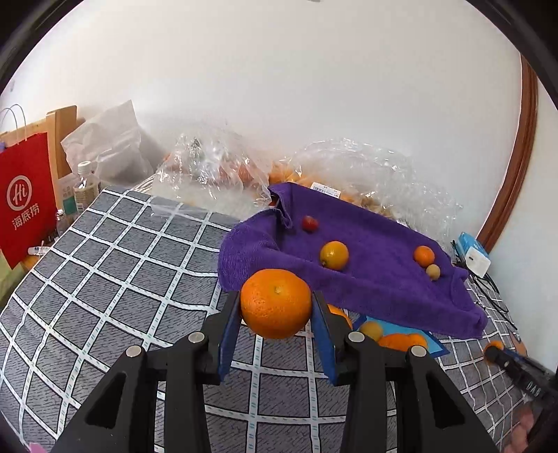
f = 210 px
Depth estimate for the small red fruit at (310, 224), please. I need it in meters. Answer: 0.288 meters.
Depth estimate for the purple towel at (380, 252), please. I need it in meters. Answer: 0.307 meters.
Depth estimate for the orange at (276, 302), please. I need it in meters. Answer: 0.099 meters.
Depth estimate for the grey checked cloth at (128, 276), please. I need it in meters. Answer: 0.161 meters.
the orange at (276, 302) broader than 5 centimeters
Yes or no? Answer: No.
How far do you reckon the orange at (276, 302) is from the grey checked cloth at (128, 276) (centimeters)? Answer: 14.8 centimeters.
